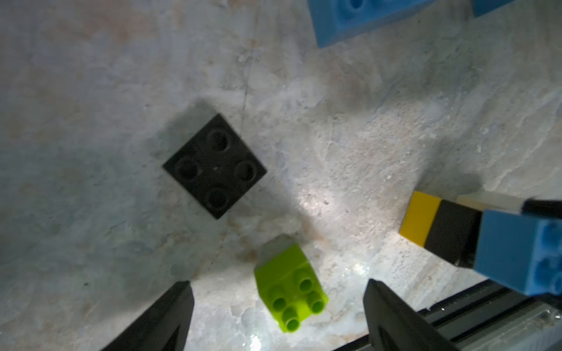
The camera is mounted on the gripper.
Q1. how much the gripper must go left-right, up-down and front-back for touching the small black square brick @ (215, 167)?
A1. left by 26 mm, up by 55 mm and forward by 14 mm

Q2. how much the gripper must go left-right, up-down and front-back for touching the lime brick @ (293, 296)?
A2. right by 9 mm, down by 13 mm and forward by 6 mm

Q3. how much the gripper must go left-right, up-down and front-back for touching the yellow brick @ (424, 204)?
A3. right by 97 mm, up by 15 mm and forward by 46 mm

